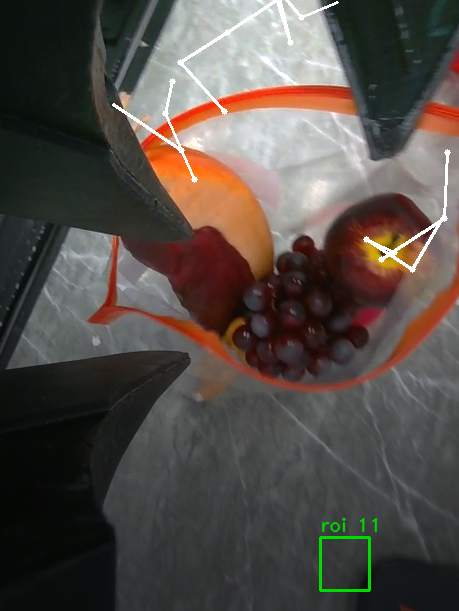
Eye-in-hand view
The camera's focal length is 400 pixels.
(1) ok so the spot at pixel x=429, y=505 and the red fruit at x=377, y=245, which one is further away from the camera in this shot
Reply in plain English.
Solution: Between the spot at pixel x=429, y=505 and the red fruit at x=377, y=245, the object deeper in the scene is the spot at pixel x=429, y=505.
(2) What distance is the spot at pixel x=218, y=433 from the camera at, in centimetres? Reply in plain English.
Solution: The spot at pixel x=218, y=433 lies at roughly 39.6 cm from the camera.
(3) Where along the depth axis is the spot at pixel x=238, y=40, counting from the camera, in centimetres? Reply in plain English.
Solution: The image puts the spot at pixel x=238, y=40 at a depth of 46.5 cm.
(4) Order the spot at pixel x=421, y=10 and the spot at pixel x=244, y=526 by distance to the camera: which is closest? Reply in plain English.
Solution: Of the spot at pixel x=421, y=10 and the spot at pixel x=244, y=526, the lower depth value goes to the spot at pixel x=421, y=10.
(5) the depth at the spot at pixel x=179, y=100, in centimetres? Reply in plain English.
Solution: The camera sees the spot at pixel x=179, y=100 at a depth of 45.0 cm.
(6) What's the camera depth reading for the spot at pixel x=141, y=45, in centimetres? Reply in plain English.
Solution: The camera sees the spot at pixel x=141, y=45 at a depth of 45.9 cm.
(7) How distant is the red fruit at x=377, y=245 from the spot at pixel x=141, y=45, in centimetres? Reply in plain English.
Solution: distance from the spot at pixel x=141, y=45 to the red fruit at x=377, y=245 is roughly 39.8 cm
